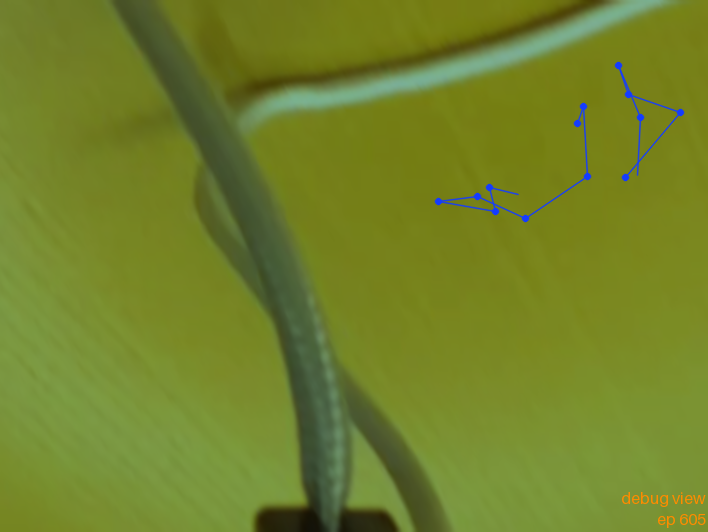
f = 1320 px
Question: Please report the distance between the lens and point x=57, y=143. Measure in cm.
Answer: 34.4 cm

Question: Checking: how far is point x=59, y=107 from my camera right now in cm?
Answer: 33.8 cm

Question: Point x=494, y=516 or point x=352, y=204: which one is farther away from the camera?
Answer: point x=494, y=516

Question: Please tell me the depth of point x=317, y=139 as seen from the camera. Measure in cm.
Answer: 36.2 cm

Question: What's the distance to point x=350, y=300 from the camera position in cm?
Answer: 40.1 cm

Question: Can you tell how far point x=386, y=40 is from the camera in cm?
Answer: 35.0 cm

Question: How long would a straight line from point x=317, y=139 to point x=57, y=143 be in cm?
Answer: 6.9 cm

